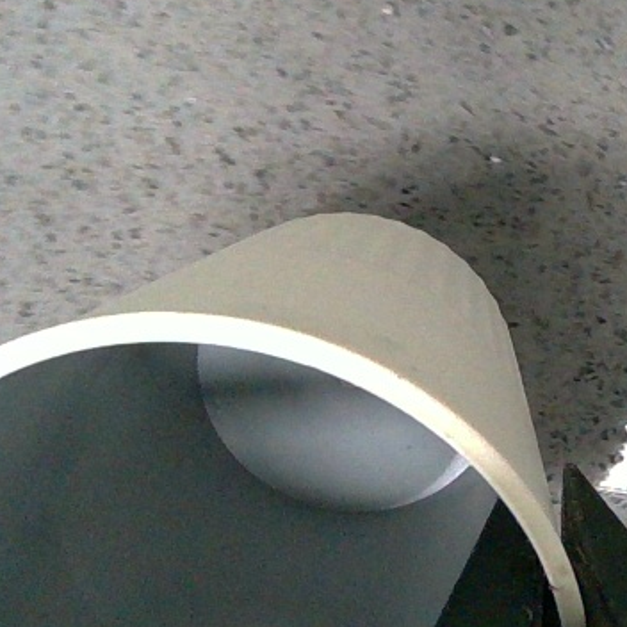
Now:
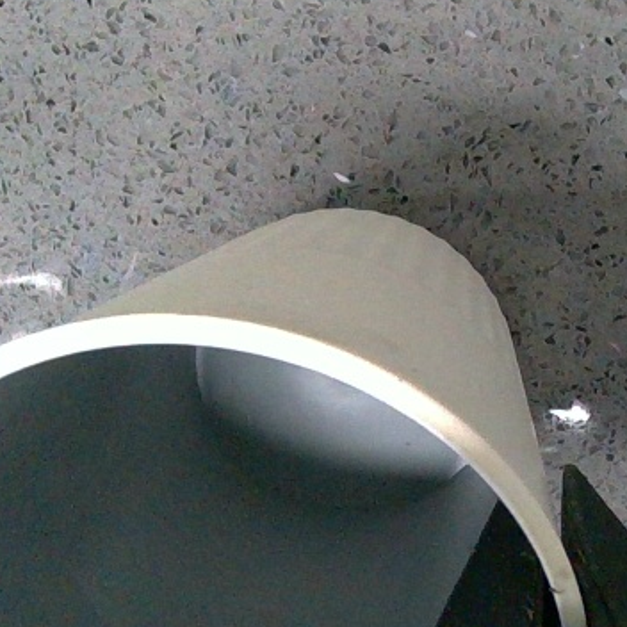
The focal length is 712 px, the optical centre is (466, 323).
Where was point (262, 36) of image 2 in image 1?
out of view
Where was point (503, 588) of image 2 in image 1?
on the gripper
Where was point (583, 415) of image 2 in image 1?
out of view
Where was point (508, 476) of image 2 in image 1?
moved
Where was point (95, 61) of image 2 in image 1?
out of view
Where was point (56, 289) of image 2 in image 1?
out of view
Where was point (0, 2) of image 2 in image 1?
out of view
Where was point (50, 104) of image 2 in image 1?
out of view
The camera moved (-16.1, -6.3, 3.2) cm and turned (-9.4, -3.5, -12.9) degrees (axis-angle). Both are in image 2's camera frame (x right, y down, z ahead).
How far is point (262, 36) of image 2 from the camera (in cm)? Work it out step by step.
In image 1: out of view, so can't triangulate
Depth ≈ 16.2 cm
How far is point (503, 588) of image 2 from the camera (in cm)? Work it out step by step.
In image 1: it moves with the camera, so can't triangulate
Depth ≈ 7.3 cm
